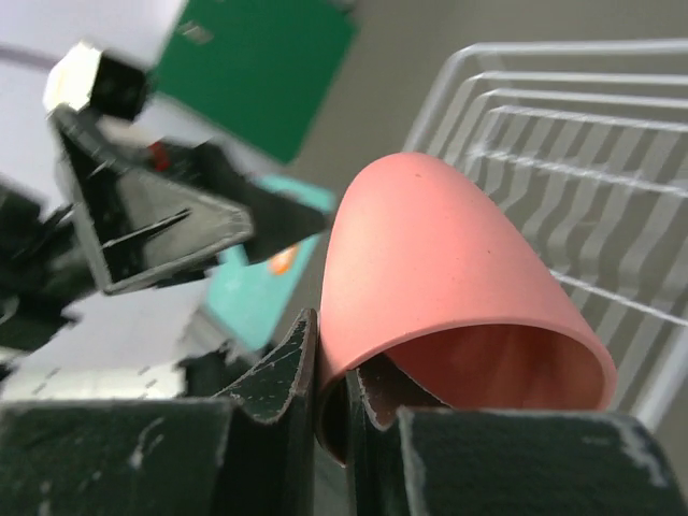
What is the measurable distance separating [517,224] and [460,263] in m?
0.415

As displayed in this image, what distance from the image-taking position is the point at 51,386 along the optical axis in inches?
19.44

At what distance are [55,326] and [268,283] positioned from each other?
1.456 feet

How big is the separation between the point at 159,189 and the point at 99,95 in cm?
10.7

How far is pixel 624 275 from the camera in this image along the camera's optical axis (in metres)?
0.392

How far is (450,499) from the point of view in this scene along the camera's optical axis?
0.030m

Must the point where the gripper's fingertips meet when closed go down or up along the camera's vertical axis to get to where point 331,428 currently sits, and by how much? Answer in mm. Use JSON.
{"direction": "down", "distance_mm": 18}

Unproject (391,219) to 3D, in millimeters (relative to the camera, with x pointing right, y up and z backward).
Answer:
(14, 12, -125)

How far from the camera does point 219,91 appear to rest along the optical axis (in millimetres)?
716

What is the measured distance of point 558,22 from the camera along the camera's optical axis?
529 mm

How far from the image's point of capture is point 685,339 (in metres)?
0.345

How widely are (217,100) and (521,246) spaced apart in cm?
71.2

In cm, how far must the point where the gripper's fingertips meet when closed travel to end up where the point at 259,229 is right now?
17.5

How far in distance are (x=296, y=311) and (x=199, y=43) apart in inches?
18.25

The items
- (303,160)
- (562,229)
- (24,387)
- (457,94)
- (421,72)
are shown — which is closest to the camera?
(562,229)

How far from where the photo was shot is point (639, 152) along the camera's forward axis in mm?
415

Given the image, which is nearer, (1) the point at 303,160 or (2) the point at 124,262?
(2) the point at 124,262

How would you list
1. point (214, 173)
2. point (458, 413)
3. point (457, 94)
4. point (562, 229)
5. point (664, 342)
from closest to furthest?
point (458, 413), point (214, 173), point (664, 342), point (562, 229), point (457, 94)

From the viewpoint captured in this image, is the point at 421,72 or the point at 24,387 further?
the point at 421,72

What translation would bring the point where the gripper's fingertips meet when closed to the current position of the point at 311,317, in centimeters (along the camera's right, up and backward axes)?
(-0.7, 0.3, 1.7)

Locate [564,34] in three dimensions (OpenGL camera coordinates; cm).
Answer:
(27.4, 28.1, -51.6)

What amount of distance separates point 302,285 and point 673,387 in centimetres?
49.0

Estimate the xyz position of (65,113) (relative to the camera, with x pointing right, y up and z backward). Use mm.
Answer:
(-143, 76, -213)

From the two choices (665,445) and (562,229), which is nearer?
(665,445)

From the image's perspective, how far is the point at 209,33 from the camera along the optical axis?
26.95 inches

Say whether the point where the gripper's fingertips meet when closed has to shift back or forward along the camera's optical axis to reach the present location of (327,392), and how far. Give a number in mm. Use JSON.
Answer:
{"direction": "back", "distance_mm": 67}

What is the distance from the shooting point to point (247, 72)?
0.732 m
